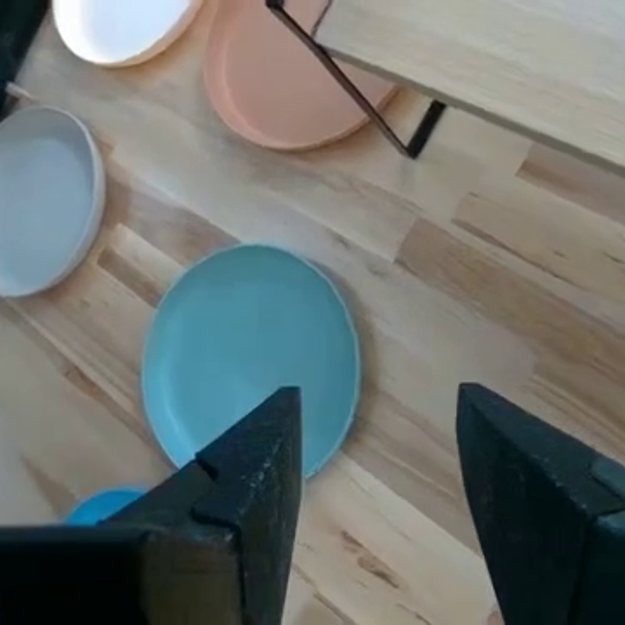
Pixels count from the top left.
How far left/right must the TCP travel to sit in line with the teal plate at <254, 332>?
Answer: left by 0.068 m
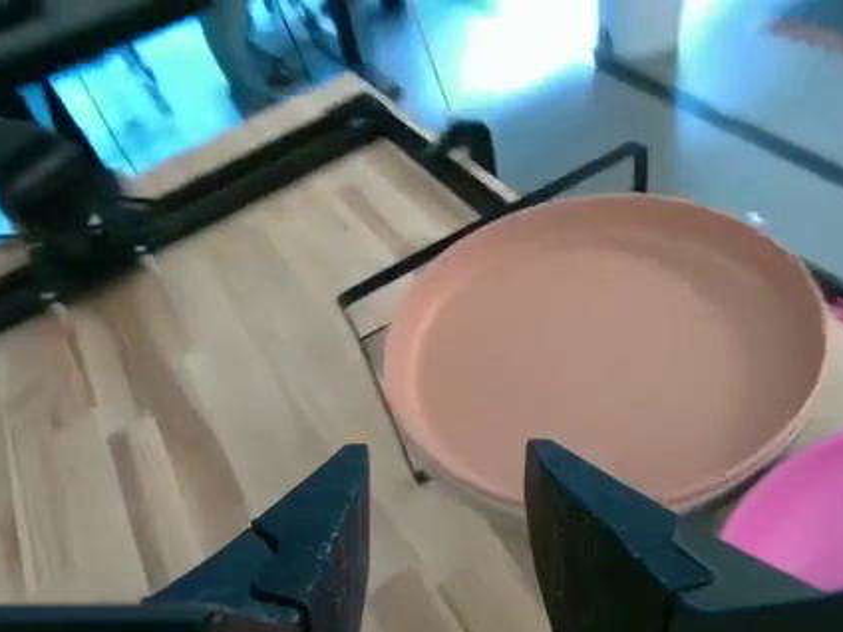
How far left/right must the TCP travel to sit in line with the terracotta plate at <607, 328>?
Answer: right by 0.101 m
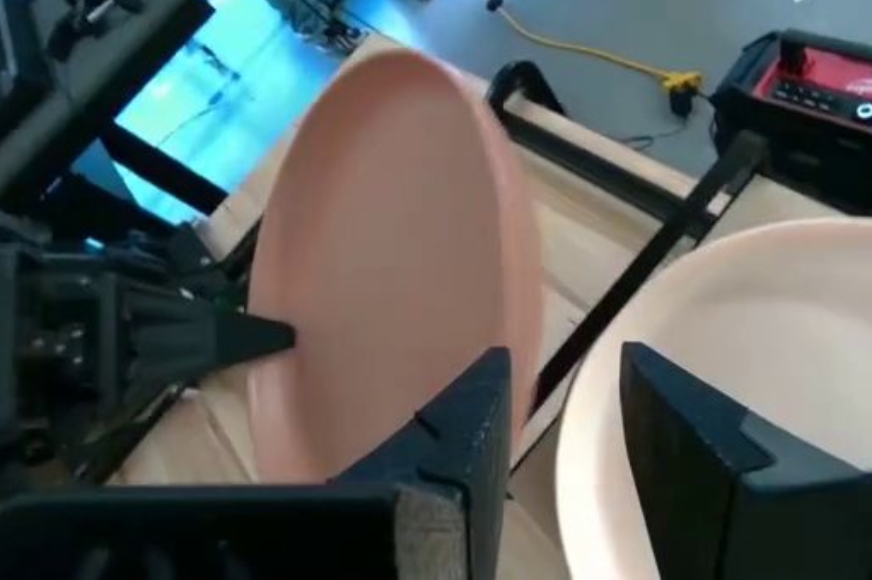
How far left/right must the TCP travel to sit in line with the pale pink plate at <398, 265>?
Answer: left by 0.057 m
